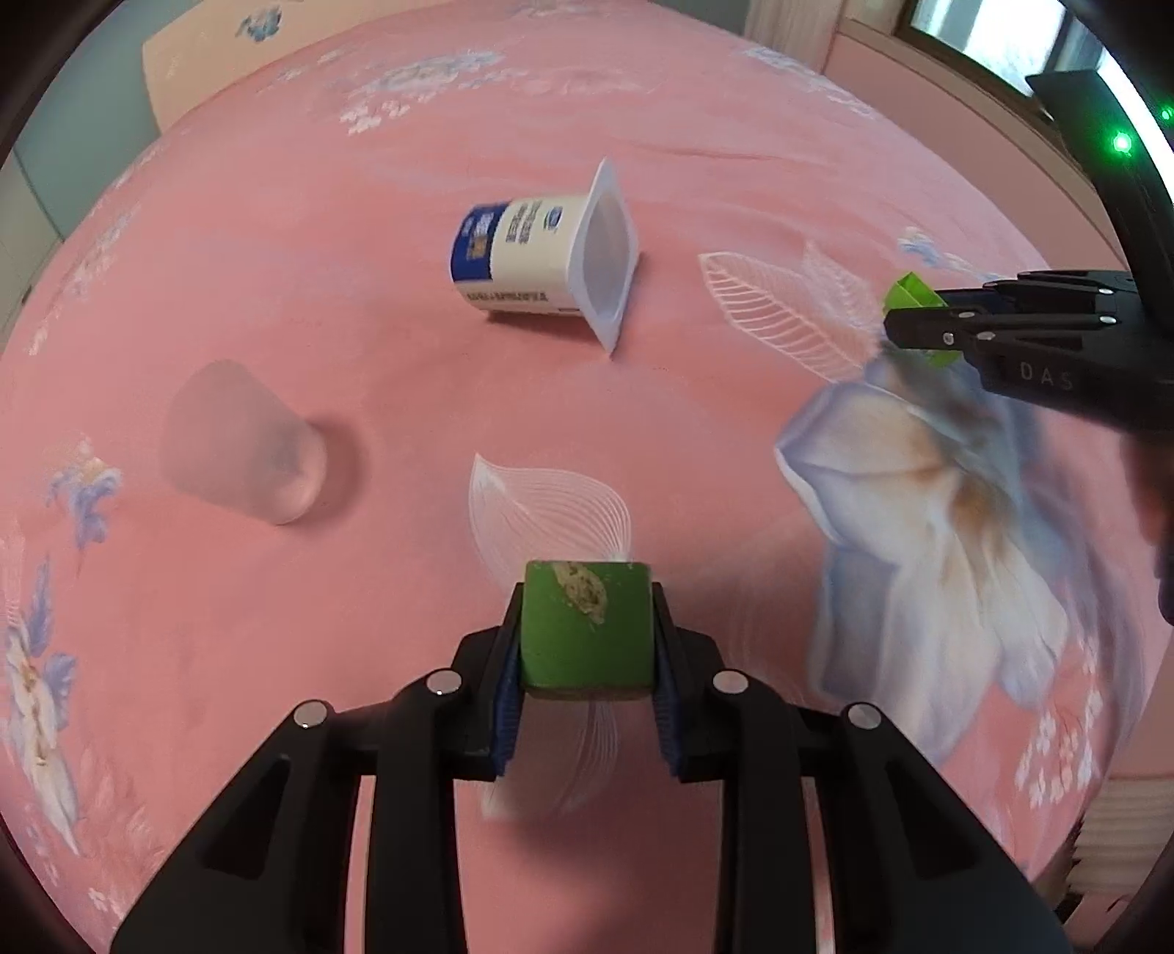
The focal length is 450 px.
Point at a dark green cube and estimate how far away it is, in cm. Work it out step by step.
Pixel: (588, 624)
Opposite edges: (521, 630), (654, 630)
Apparent size = 654 - 521 = 133 px
Actual size ~ 2.9 cm
Depth = focal length * actual size / apparent size = 450 * 2.9 / 133 = 9.8 cm
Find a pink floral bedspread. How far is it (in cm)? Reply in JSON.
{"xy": [294, 221], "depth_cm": 22.3}
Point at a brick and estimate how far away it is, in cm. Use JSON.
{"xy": [910, 294], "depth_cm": 15.6}
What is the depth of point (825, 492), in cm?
15.3
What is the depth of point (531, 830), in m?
0.11
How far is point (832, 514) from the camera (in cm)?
14.9
